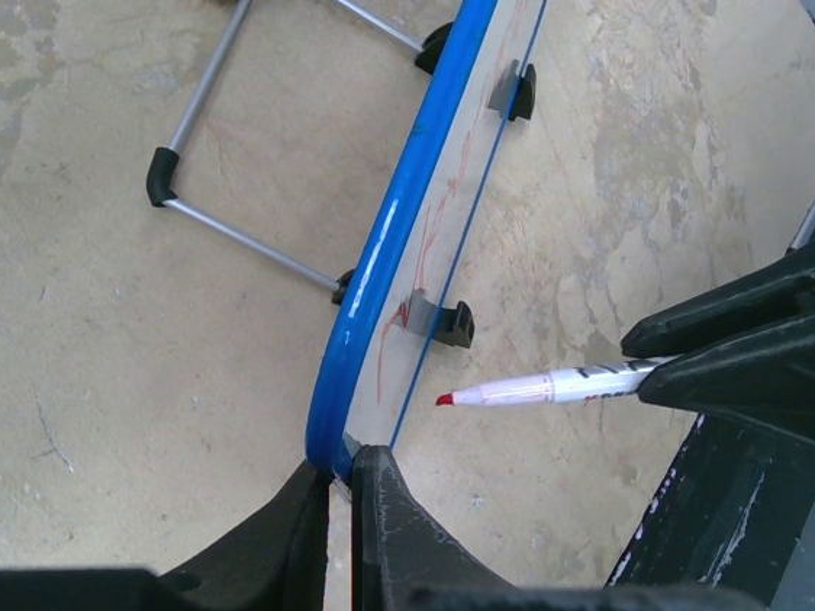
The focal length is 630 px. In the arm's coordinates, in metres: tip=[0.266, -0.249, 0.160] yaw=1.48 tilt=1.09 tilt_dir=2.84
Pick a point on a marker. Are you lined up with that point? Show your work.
Marker: pixel (595, 380)
Going straight down, the gripper lands at: (244, 469)
Error right in the picture ≈ 0.072 m
Error up in the picture ≈ 0.023 m
Picture right, in the arm's axes = (cos(yaw), sin(yaw)) = (cos(1.48), sin(1.48)) = (0.091, 0.996)
Picture up, in the arm's axes = (-sin(yaw), cos(yaw)) = (-0.996, 0.091)
Move = error right * picture right + error up * picture up = 0.072 * (0.091, 0.996) + 0.023 * (-0.996, 0.091) = (-0.016, 0.074) m
New position = tip + move = (0.266, -0.249) + (-0.016, 0.074) = (0.250, -0.175) m
Length of the move = sqrt((-0.016)^2 + 0.074^2) = 0.076 m
Lined up (within 0.02 m)? 0.076 >= 0.02, so no
